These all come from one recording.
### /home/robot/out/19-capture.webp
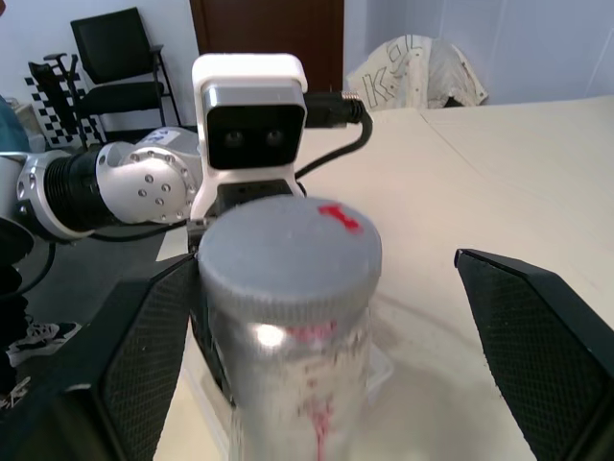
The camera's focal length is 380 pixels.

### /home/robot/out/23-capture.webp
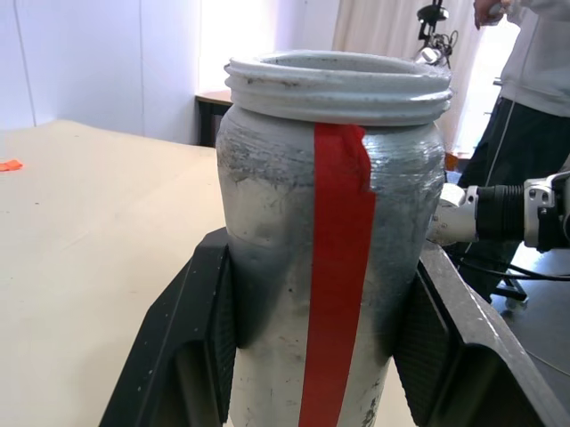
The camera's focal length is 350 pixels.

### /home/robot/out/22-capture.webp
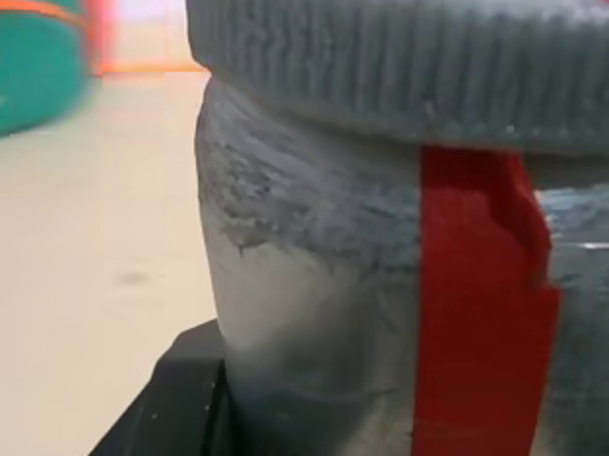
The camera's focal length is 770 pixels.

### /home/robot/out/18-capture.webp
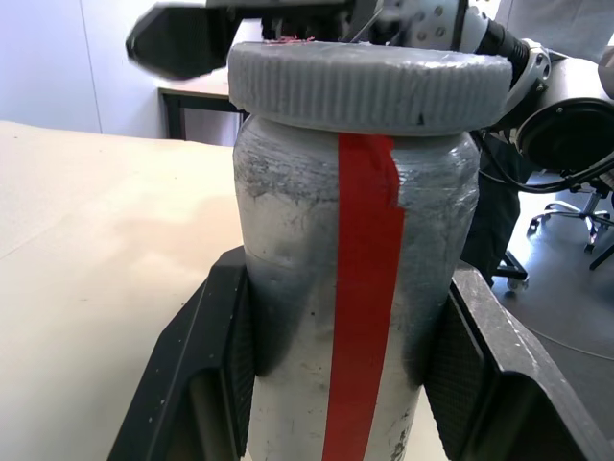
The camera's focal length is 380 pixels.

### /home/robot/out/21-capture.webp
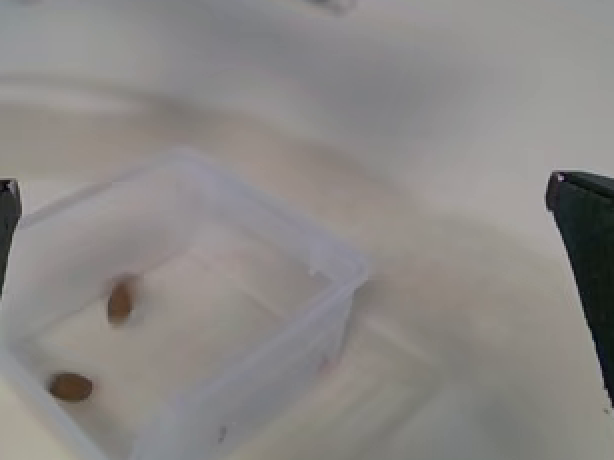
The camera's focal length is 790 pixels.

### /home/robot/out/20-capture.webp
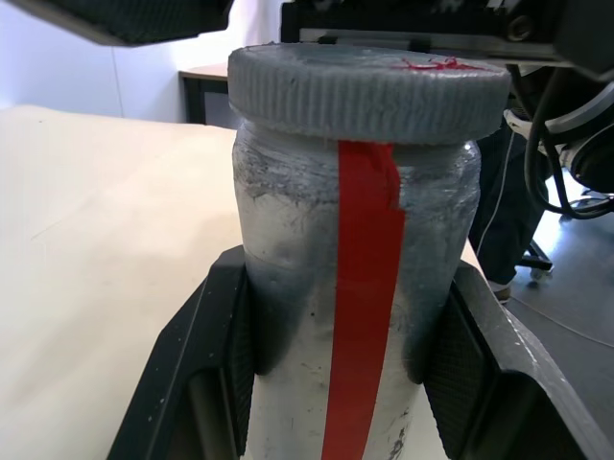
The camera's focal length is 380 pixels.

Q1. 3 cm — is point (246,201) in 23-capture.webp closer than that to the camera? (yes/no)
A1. No

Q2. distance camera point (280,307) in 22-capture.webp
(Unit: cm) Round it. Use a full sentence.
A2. From the lens, point (280,307) in 22-capture.webp is about 6 cm away.

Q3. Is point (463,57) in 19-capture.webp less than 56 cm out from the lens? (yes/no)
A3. No

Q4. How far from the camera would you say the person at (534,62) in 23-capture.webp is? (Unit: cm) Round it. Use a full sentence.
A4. The depth of the person at (534,62) in 23-capture.webp is 89 cm.

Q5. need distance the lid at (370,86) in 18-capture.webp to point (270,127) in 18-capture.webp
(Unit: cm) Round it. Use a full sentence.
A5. The distance separating the lid at (370,86) in 18-capture.webp and point (270,127) in 18-capture.webp is roughly 2 cm.

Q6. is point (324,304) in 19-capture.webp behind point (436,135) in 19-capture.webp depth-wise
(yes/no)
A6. No

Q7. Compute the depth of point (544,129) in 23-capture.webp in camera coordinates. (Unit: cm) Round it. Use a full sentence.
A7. Point (544,129) in 23-capture.webp is at a depth of 89 cm.

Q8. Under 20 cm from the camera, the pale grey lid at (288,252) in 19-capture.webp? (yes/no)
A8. Yes

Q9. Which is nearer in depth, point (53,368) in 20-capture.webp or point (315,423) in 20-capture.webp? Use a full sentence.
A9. Of point (315,423) in 20-capture.webp and point (53,368) in 20-capture.webp, the one nearer the lens is point (315,423) in 20-capture.webp.

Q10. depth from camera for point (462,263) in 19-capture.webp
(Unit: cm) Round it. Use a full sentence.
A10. Point (462,263) in 19-capture.webp lies at roughly 10 cm from the camera.

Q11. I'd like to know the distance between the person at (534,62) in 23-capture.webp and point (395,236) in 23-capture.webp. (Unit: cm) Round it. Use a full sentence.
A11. As the crow flies, the person at (534,62) in 23-capture.webp to point (395,236) in 23-capture.webp is 111 cm.

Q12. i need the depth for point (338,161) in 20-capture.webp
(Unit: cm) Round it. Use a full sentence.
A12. In camera coordinates, point (338,161) in 20-capture.webp has a depth of 6 cm.

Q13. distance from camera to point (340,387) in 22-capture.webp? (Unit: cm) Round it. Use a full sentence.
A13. Measured from the camera, point (340,387) in 22-capture.webp is 6 cm away.

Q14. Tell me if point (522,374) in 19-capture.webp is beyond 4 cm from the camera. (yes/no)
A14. Yes

